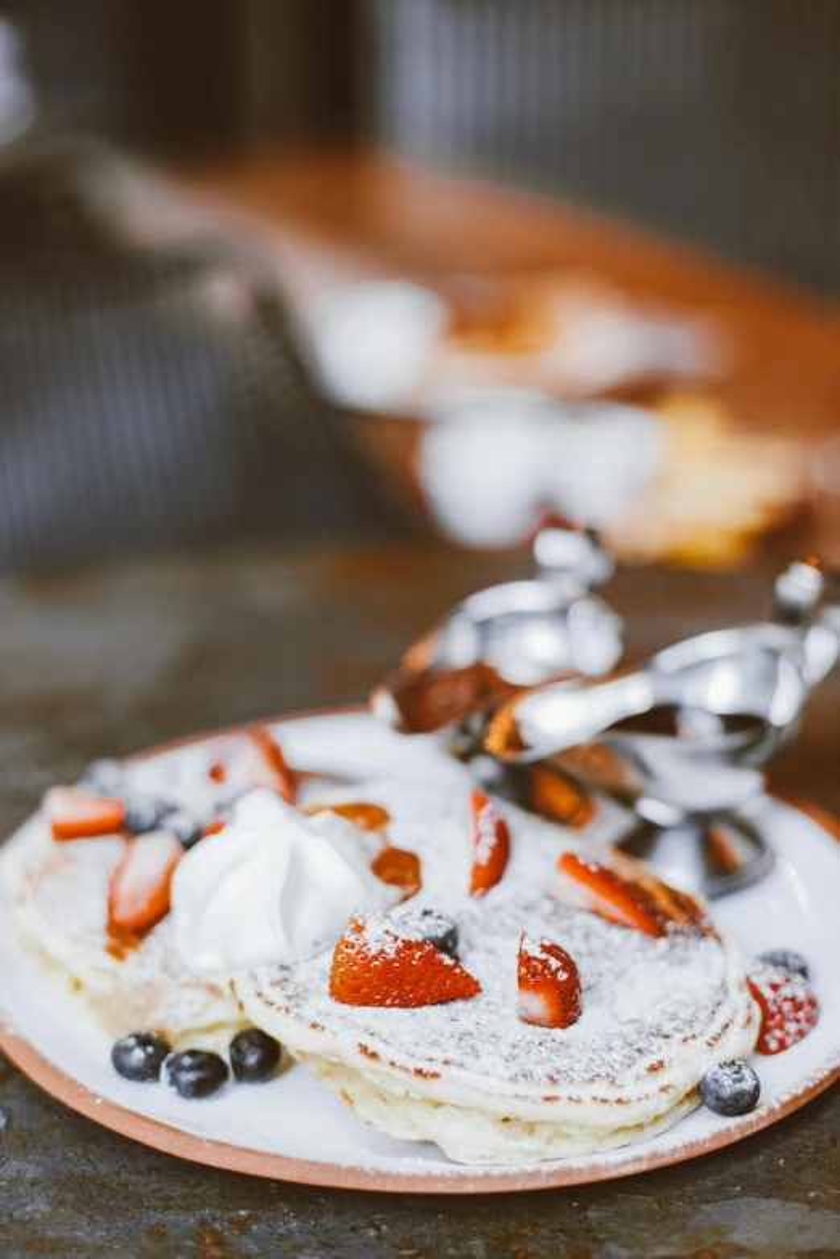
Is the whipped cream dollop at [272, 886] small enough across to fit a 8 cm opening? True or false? True.
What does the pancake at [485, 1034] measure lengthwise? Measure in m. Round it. 0.13 m.
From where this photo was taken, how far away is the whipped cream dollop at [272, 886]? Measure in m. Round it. 0.56 m.
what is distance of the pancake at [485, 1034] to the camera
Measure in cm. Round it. 52 cm.
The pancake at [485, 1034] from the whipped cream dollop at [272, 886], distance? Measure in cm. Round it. 8 cm.
